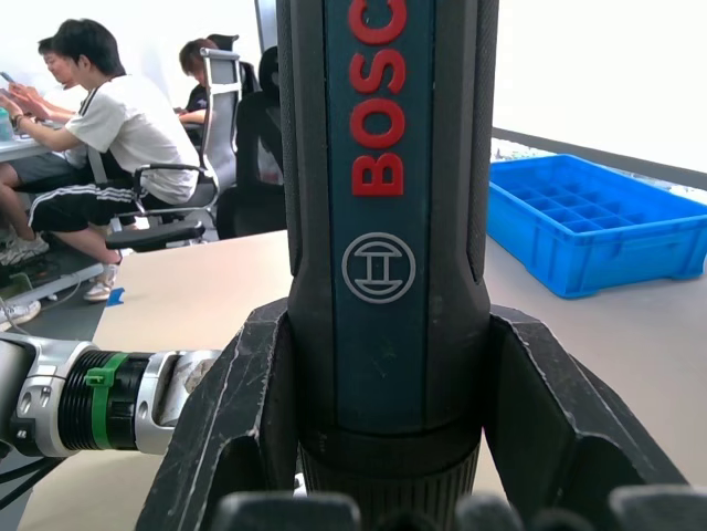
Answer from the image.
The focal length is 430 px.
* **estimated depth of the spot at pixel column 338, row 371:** 7.3cm
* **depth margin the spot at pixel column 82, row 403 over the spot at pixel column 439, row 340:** 16.8cm
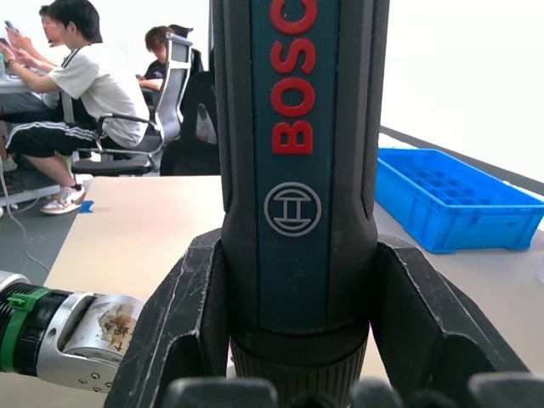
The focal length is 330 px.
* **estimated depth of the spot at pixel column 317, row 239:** 6.8cm
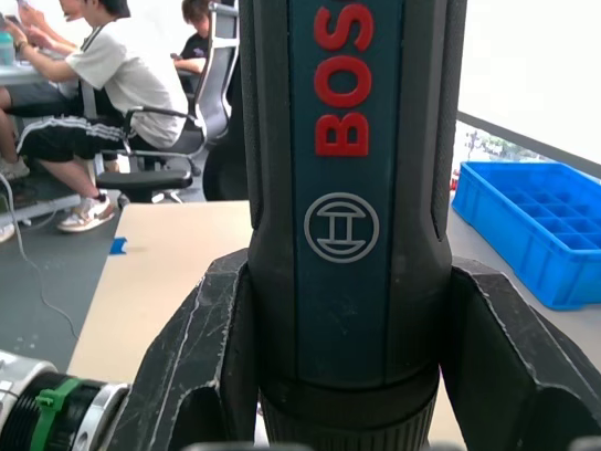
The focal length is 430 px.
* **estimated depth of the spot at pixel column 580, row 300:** 51.1cm
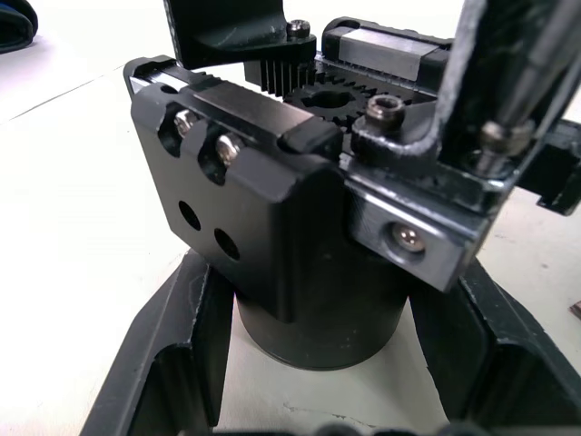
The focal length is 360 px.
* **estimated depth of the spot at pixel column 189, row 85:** 6.6cm
